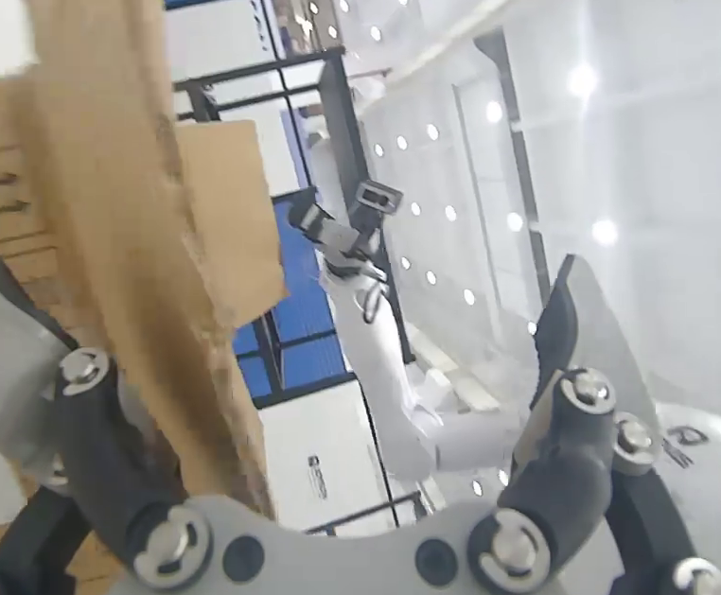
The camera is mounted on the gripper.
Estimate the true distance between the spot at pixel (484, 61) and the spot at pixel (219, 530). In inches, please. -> 270.0 in
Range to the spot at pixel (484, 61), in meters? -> 5.865 m
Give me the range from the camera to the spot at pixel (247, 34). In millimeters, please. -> 2719 mm
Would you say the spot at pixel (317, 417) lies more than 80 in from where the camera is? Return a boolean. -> true
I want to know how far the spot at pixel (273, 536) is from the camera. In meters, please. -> 0.066 m
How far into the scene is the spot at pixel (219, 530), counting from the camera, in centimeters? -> 6.6 cm
